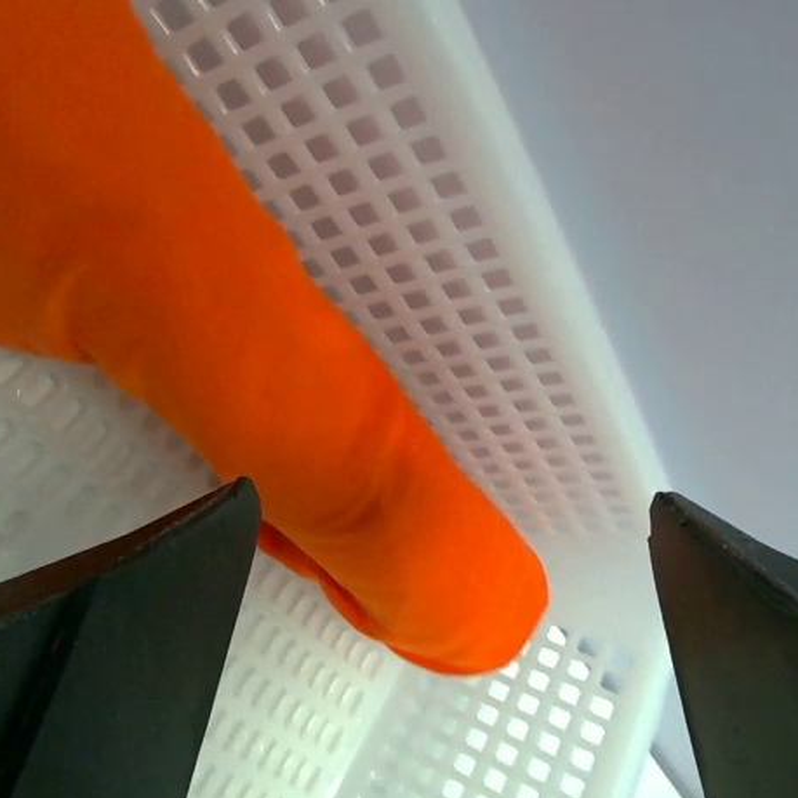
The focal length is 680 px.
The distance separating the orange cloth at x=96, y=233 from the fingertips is 3.7 inches.
